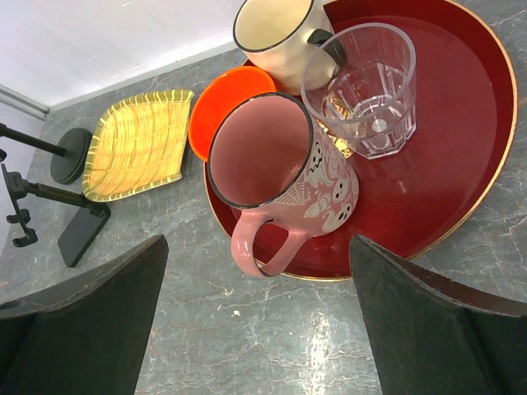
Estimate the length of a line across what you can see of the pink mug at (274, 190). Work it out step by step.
Real span ≈ 12.2 cm
Edge pixels: (222, 122), (310, 237)
Span in the image = √((310 - 222)² + (237 - 122)²) = 145 px
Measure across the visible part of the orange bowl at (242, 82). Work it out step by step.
Real span ≈ 10.7 cm
Edge pixels: (189, 140), (260, 69)
Span in the image = √((260 - 189)² + (140 - 69)²) = 100 px
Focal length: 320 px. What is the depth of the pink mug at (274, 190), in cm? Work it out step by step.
Depth = focal length × real span / span in the image = 320 × 12.2 / 145 = 26.9 cm
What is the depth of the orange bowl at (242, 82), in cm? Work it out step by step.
Depth = focal length × real span / span in the image = 320 × 10.7 / 100 = 34.2 cm
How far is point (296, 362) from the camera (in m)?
0.288
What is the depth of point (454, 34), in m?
0.293
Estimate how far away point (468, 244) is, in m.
0.247
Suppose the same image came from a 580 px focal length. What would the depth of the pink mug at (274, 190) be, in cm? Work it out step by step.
Depth = focal length × real span / span in the image = 580 × 12.2 / 145 = 48.8 cm
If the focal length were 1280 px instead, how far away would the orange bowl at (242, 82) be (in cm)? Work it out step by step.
Depth = focal length × real span / span in the image = 1280 × 10.7 / 100 = 137.0 cm
